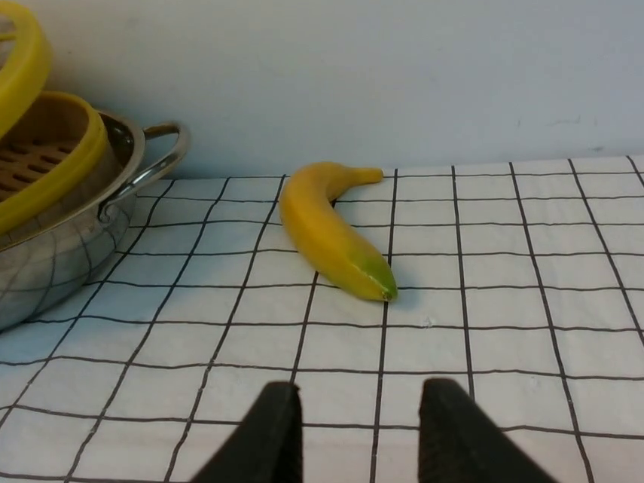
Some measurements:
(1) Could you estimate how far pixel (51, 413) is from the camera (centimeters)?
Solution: 36.9 centimeters
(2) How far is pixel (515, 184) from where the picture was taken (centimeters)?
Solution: 54.8 centimeters
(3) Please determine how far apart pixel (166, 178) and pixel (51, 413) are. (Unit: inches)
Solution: 11.4 inches
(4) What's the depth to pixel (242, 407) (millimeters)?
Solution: 358 millimeters
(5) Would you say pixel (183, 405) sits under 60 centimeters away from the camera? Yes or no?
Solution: yes
